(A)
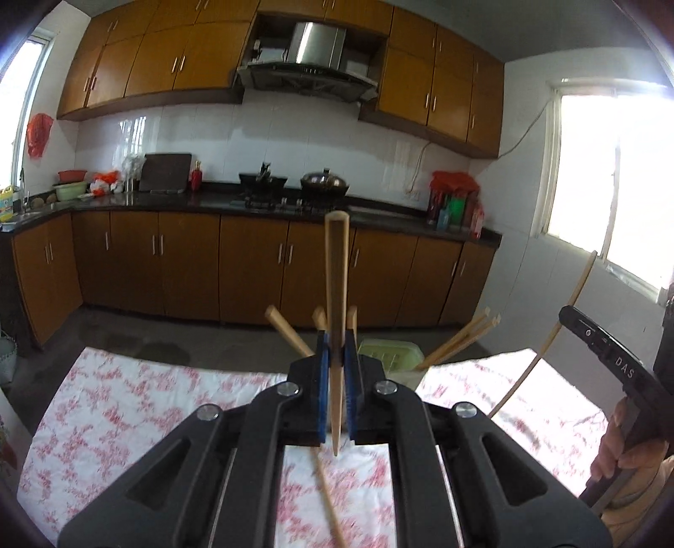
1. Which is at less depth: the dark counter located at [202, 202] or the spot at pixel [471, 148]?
The dark counter located at [202, 202].
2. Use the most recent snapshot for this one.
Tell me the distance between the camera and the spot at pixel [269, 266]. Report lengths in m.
1.43 m.
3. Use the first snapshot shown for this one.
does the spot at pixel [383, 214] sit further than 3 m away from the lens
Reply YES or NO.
NO.
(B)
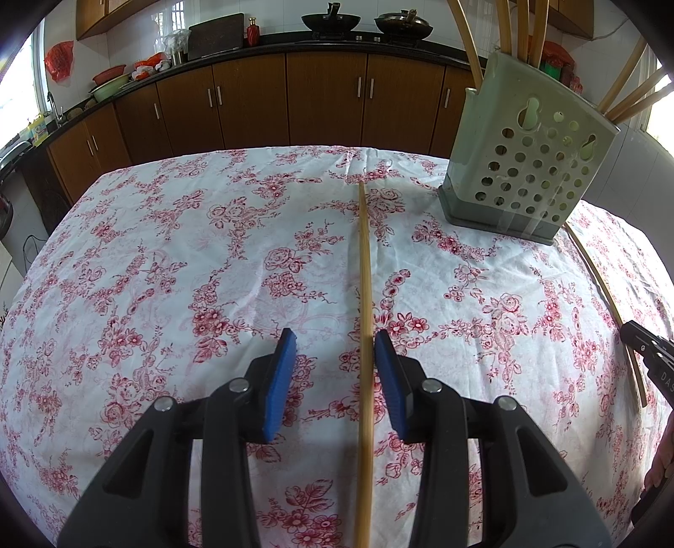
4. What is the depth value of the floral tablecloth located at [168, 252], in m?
0.17 m.
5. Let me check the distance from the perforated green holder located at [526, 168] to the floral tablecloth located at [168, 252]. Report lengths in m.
0.28 m.
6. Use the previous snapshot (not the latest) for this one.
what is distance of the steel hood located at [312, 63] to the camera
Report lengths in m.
1.11 m.
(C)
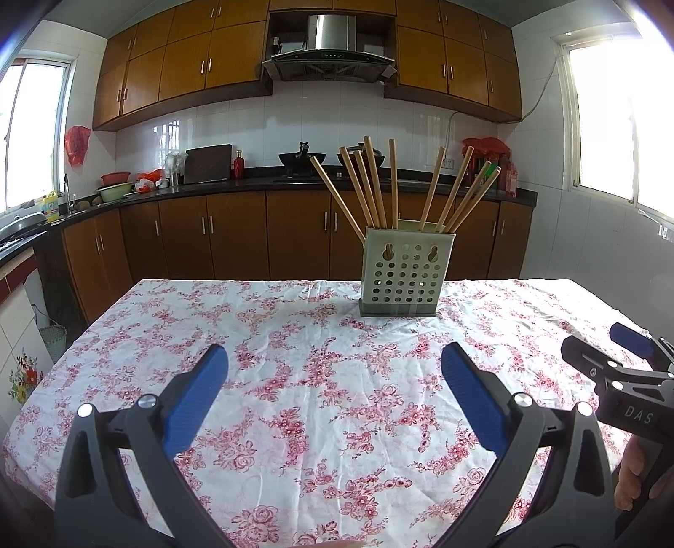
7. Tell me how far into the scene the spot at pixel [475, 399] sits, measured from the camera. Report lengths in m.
0.08 m.
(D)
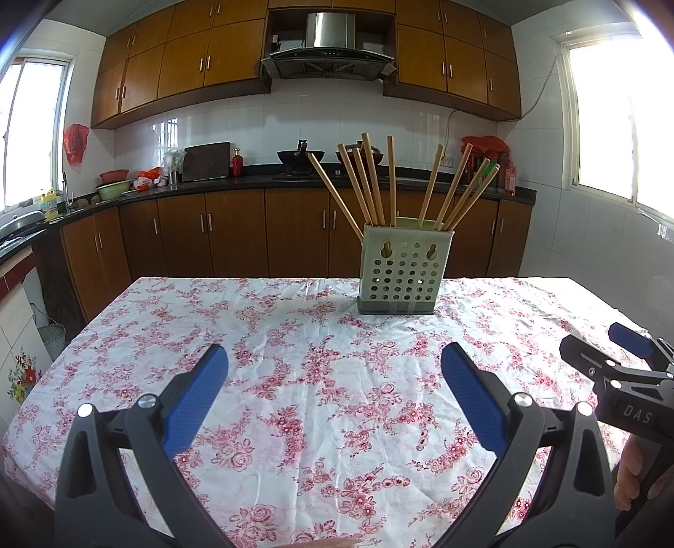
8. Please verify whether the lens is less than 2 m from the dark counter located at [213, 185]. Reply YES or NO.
YES.
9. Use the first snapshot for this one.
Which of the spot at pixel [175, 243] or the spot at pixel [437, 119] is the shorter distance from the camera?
The spot at pixel [175, 243].
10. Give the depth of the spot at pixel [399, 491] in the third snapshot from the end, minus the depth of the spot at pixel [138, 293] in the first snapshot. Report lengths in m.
-1.21 m.
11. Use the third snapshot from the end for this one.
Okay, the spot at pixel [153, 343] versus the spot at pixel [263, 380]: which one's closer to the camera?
The spot at pixel [263, 380].
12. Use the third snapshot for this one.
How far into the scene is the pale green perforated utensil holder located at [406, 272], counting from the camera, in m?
0.38 m.
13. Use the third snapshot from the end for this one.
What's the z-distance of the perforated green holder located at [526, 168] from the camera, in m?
0.14 m.
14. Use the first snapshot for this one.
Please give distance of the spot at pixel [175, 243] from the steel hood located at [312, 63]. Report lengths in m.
1.29 m.
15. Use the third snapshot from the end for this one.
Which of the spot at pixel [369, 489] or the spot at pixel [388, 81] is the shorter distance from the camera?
The spot at pixel [369, 489].
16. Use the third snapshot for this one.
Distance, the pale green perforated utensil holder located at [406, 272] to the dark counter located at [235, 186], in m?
1.35 m.
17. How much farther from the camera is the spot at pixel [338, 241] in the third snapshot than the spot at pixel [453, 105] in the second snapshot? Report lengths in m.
0.55 m.
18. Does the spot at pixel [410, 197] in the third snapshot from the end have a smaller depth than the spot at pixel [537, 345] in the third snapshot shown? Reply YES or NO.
YES.
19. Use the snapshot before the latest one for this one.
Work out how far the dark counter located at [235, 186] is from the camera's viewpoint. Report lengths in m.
1.40 m.
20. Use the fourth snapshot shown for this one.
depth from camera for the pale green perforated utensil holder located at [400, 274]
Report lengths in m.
0.38 m.
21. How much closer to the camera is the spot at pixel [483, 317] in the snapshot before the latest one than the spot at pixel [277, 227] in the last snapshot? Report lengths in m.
1.09 m.
